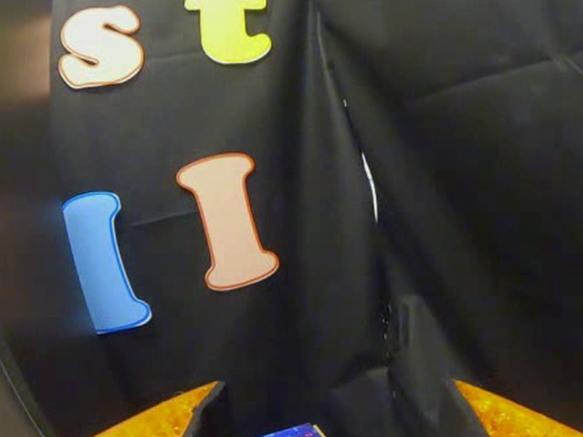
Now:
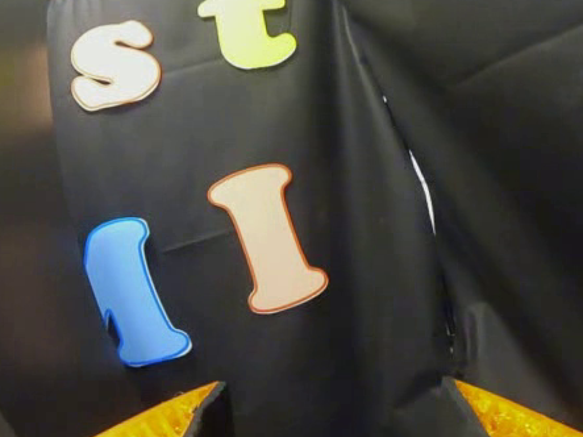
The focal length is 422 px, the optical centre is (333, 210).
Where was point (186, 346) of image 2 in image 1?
[146, 316]
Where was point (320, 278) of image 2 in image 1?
[272, 261]
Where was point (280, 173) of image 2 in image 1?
[244, 162]
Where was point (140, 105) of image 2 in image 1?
[121, 88]
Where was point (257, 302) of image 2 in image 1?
[213, 279]
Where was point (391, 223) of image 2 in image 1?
[339, 216]
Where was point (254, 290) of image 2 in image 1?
[212, 267]
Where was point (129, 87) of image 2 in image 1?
[113, 69]
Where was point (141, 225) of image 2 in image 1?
[113, 200]
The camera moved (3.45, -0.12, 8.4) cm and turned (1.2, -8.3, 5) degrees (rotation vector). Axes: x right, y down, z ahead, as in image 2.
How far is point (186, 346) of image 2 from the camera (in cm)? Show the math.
In image 1: (146, 316)
Lens distortion: too large to triangulate
Estimated depth ≈ 69.9 cm
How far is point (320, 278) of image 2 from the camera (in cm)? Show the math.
In image 1: (272, 261)
Lens distortion: too large to triangulate
Estimated depth ≈ 83.3 cm
